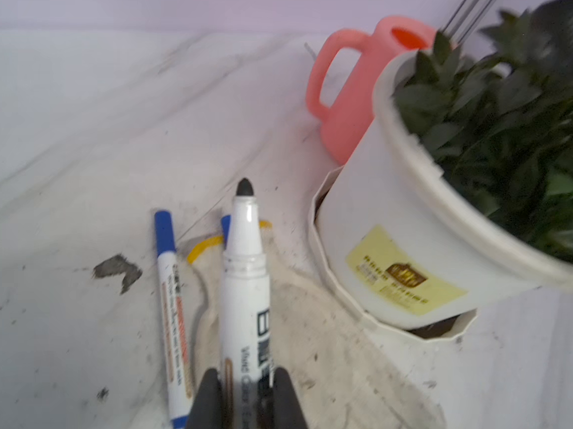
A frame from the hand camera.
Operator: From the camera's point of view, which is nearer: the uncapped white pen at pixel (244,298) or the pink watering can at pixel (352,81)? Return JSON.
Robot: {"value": "uncapped white pen"}
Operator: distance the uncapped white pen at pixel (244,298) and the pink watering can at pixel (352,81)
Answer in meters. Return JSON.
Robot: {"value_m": 0.297}
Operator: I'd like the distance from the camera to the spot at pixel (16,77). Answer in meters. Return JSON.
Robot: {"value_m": 0.276}
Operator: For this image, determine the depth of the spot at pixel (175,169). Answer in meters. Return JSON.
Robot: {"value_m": 0.291}
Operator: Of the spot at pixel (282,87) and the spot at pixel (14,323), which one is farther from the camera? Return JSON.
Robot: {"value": "spot at pixel (282,87)"}
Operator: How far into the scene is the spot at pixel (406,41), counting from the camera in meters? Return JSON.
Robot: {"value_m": 0.318}
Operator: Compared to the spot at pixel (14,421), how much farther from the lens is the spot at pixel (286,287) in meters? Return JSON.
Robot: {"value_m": 0.089}
